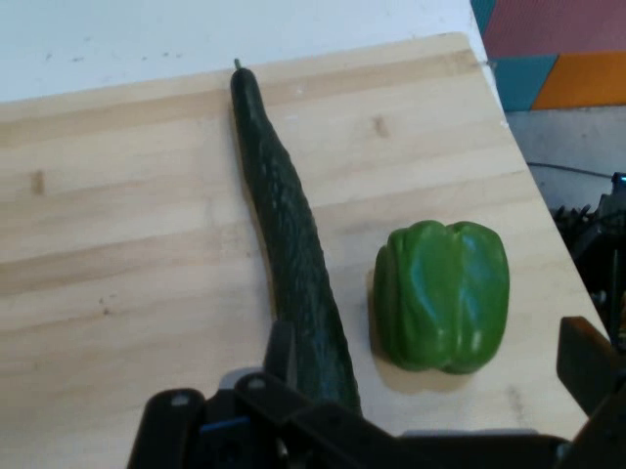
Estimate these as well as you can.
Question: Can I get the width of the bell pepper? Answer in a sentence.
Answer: I'd estimate 7.6 centimeters.

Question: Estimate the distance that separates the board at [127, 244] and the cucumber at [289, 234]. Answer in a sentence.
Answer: I'd say 11.4 centimeters.

